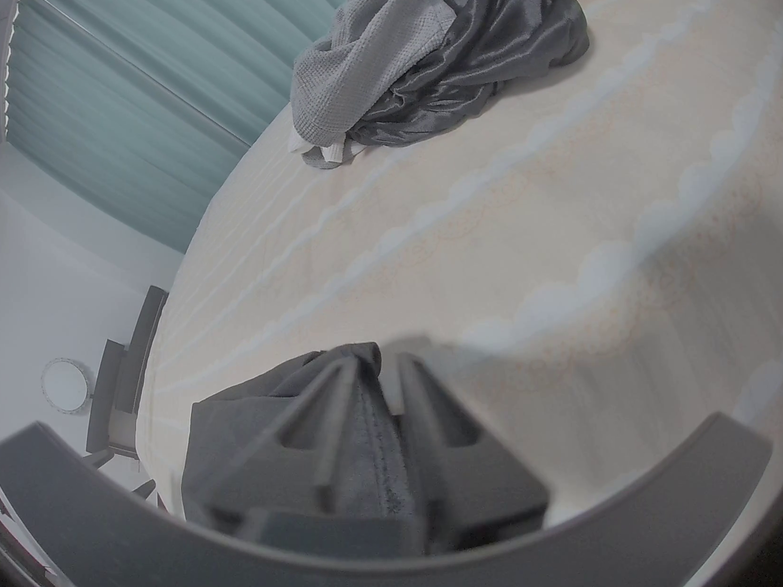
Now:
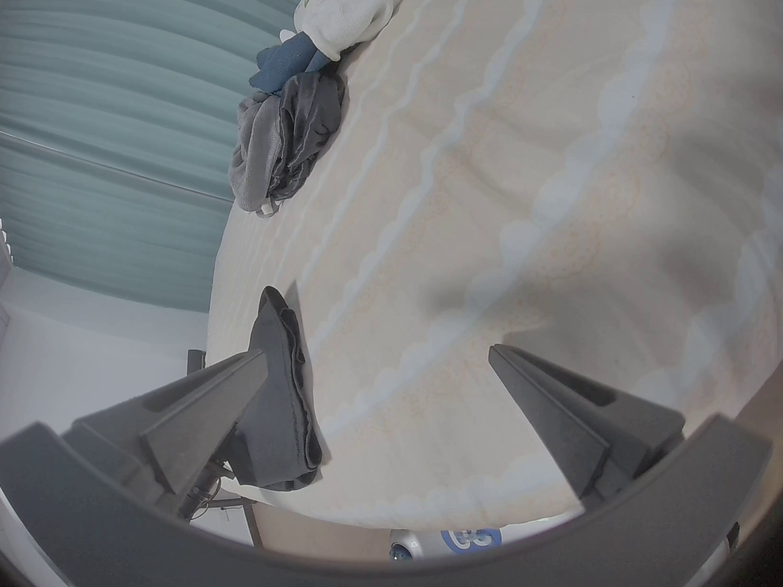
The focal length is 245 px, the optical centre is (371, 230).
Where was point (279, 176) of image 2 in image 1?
[406, 95]
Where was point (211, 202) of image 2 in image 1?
[227, 140]
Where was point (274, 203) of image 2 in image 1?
[349, 149]
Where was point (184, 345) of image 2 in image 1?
[149, 279]
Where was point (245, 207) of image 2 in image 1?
[304, 130]
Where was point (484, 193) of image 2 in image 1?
out of view
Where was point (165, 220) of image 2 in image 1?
[172, 142]
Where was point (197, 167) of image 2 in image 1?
[227, 96]
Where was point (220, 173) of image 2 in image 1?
[248, 112]
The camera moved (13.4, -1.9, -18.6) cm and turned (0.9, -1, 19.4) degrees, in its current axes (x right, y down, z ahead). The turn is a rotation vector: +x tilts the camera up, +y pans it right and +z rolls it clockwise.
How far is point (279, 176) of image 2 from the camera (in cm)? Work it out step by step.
Same point in image 1: (406, 95)
Lens distortion: too large to triangulate
Depth: about 35.6 cm
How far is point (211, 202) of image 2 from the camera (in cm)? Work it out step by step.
Same point in image 1: (227, 140)
Lens distortion: too large to triangulate
Depth: about 170.7 cm
